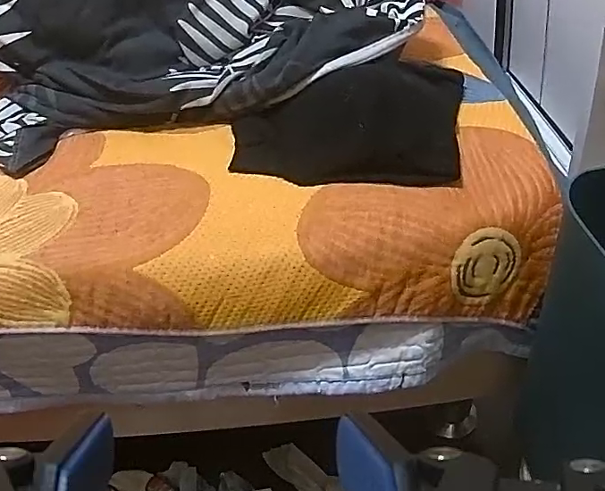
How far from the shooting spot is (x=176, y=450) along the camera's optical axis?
2.659ft

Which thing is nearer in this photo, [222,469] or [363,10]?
[363,10]

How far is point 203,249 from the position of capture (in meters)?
0.56

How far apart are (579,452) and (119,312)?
1.323 ft

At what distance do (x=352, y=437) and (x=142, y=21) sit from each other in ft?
2.23

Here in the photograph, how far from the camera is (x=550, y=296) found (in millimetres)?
530

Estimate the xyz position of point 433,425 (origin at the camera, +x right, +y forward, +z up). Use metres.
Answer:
(0.176, 0.843, -0.234)

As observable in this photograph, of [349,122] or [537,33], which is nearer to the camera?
[349,122]

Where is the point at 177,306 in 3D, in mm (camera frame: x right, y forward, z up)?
(-103, 542, -50)

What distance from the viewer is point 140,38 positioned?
708mm

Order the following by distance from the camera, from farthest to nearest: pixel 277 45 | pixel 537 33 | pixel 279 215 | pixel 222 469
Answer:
pixel 537 33, pixel 222 469, pixel 277 45, pixel 279 215

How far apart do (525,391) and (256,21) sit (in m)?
0.48

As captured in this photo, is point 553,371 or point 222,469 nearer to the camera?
point 553,371

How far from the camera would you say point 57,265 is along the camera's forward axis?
541 millimetres

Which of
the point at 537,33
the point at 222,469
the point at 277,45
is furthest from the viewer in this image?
the point at 537,33

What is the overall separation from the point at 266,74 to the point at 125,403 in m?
0.36

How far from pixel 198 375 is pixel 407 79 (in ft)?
1.15

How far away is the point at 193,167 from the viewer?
63.4 cm

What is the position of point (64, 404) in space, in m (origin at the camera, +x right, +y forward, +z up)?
(-0.226, 0.598, -0.153)

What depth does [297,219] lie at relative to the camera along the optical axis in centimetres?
57.2

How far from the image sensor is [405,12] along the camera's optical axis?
0.71 m

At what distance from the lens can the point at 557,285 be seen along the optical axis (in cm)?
51.1

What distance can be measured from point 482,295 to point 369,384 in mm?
128
